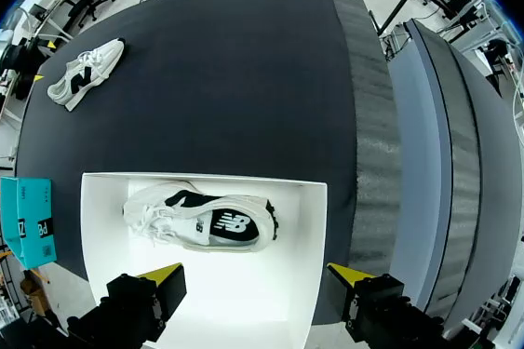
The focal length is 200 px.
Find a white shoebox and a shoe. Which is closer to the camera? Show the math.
White shoebox: pixel (244, 314), depth ≈ 36.6 cm
Shoe: pixel (169, 213), depth ≈ 28.8 cm
Compare the depths: 28.8 < 36.6
Answer: shoe
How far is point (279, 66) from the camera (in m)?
0.359
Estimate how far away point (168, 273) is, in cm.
9.1
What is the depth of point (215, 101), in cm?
36.4
